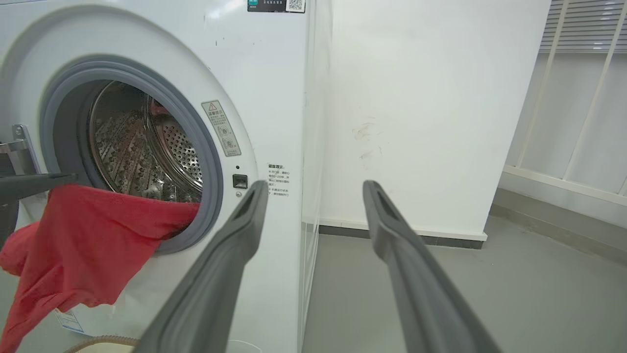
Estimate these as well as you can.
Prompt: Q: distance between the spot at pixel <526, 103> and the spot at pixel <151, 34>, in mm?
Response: I'd say 1610 mm.

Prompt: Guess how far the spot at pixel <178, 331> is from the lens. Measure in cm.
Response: Somewhere near 5.2 cm.

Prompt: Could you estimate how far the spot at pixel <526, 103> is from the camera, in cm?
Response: The spot at pixel <526, 103> sits about 120.9 cm away.

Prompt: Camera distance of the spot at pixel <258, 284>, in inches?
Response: Roughly 16.4 in.

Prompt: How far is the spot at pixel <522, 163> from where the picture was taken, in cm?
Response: Roughly 130.4 cm from the viewpoint.

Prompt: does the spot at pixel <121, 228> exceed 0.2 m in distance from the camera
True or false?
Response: True

